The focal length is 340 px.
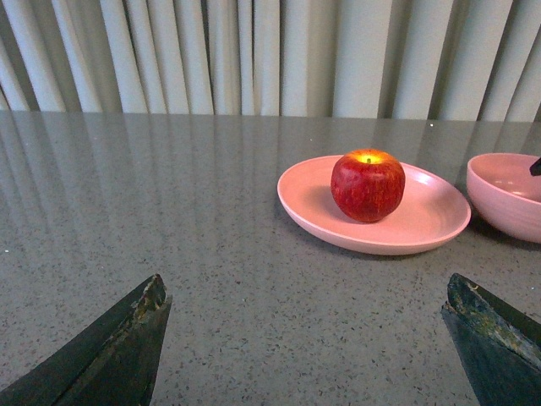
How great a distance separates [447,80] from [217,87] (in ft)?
1.568

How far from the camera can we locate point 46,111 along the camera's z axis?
0.729 metres

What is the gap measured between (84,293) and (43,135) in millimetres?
461

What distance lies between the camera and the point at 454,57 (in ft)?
2.204

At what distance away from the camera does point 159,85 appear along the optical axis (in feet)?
2.269

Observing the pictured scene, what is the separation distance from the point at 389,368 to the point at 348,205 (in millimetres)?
157

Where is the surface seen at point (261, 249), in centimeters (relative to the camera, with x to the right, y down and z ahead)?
(-0.8, 3.8, 31.0)

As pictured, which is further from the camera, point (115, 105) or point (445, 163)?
point (115, 105)

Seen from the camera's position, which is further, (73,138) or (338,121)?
(338,121)

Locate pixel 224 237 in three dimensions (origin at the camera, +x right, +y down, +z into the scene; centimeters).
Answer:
(-4.4, 2.8, 32.6)

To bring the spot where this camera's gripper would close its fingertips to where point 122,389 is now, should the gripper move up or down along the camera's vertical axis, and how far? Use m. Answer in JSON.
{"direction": "down", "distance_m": 0.020}

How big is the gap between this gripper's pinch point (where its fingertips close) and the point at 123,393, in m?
0.054

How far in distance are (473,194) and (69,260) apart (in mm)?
385

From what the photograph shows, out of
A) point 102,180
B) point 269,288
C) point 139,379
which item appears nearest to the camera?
point 139,379

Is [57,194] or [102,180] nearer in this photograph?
[57,194]

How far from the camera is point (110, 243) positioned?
1.034 feet

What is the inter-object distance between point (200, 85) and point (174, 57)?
71mm

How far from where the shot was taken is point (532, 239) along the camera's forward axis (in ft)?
1.001

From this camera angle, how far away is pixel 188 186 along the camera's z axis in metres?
0.423

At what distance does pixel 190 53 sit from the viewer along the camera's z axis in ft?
2.156

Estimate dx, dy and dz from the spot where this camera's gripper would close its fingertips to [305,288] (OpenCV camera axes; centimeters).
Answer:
(1.9, 4.2, 16.5)

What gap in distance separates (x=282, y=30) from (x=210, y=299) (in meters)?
0.568

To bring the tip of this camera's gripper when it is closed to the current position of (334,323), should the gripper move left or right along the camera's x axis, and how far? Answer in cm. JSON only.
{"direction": "right", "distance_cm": 3.6}

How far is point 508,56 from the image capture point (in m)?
0.647

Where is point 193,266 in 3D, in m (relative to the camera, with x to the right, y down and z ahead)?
(-0.066, 0.050, 0.288)

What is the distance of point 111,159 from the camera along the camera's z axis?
0.498 metres

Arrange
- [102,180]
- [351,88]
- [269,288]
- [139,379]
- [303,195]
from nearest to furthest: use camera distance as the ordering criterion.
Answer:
[139,379]
[269,288]
[303,195]
[102,180]
[351,88]
